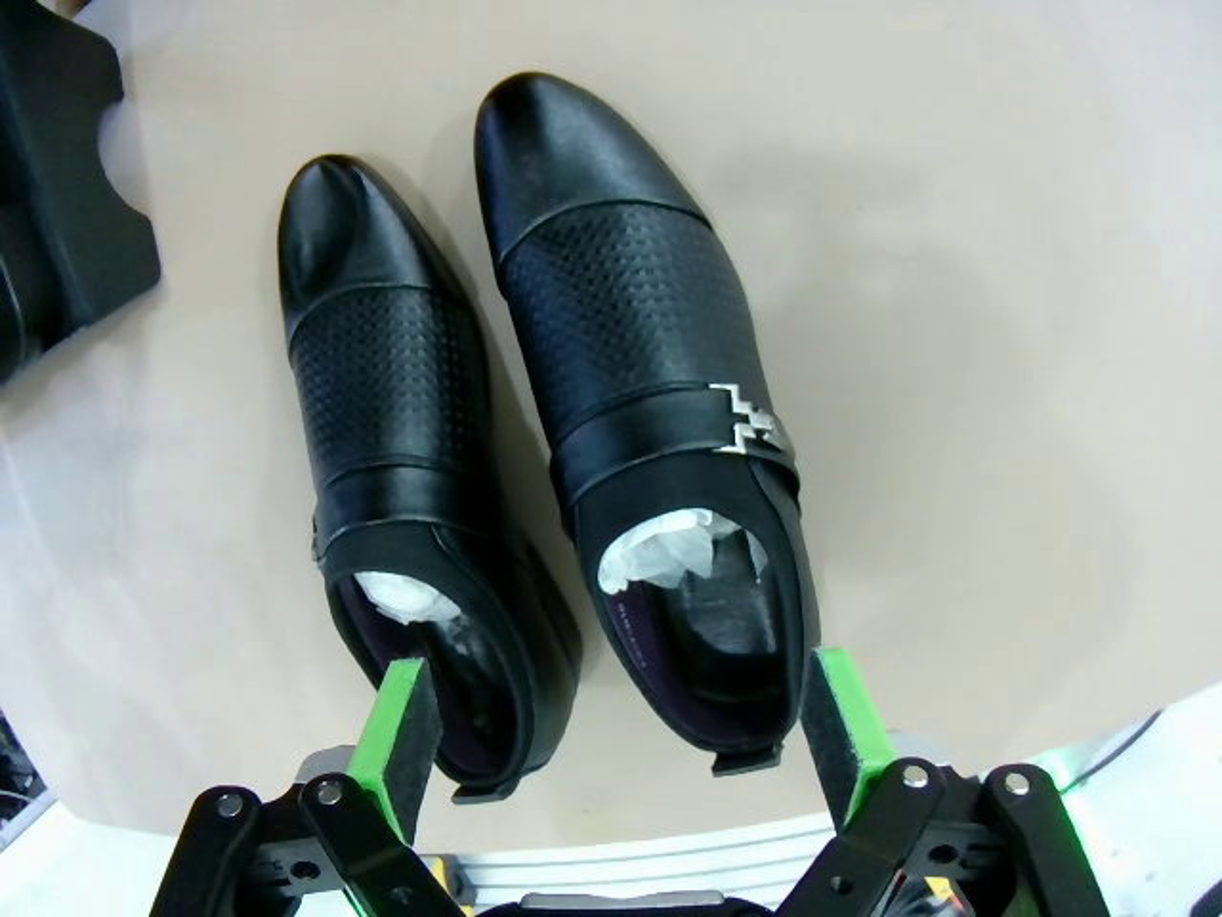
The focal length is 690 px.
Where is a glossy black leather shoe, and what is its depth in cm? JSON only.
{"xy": [430, 574], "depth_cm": 22.9}
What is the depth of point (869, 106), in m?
0.245
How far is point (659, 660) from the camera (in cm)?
25.1
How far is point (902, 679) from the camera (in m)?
0.315
